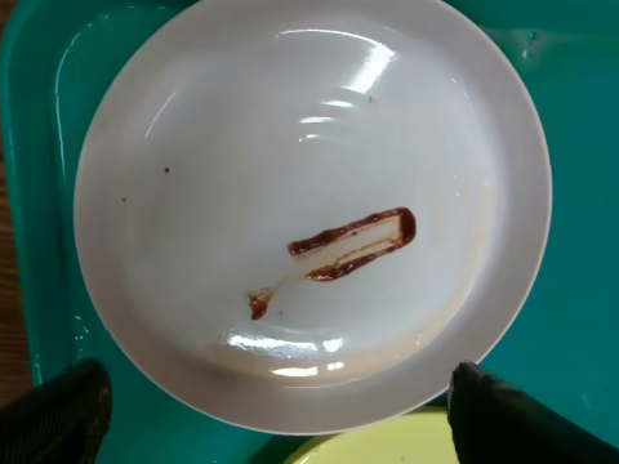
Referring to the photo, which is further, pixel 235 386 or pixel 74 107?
pixel 235 386

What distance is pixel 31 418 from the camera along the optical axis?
0.208 ft

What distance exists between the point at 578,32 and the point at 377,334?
14.8cm

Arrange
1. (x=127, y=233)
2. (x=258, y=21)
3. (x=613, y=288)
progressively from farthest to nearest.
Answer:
(x=613, y=288) → (x=127, y=233) → (x=258, y=21)

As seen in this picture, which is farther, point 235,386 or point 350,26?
point 235,386

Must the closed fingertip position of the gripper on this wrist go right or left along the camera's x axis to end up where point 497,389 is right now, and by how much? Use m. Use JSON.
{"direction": "right", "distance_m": 0.042}

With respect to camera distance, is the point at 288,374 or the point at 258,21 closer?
the point at 258,21

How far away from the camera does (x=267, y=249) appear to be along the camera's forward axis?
17.9 centimetres

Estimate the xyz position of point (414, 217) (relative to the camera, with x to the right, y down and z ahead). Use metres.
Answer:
(0.044, -0.006, 0.180)

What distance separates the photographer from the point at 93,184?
16.2 centimetres

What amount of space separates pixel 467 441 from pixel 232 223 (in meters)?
0.117

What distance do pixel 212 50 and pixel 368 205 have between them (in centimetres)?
8.6

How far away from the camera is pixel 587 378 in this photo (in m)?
0.220

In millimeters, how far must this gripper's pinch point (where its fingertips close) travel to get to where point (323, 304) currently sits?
92

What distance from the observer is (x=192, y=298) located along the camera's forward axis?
18.0 centimetres

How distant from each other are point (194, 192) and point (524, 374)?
0.183m

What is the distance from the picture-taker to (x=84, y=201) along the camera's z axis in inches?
6.40

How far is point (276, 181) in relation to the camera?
0.564 ft

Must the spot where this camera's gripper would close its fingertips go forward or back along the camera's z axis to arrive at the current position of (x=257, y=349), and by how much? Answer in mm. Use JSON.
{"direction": "forward", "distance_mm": 93}

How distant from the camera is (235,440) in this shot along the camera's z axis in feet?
0.672

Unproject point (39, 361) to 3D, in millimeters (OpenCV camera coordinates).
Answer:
(-121, 58, 178)

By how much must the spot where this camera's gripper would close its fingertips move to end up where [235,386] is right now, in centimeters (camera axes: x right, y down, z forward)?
(-2.6, 3.5, 9.0)

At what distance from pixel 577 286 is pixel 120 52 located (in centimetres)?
22.5

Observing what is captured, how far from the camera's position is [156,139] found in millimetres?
162

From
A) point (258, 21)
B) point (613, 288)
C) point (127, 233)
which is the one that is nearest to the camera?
point (258, 21)

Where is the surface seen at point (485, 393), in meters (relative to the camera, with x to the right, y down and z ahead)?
(0.034, 0.031, 0.082)

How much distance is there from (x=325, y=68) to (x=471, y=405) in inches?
4.87
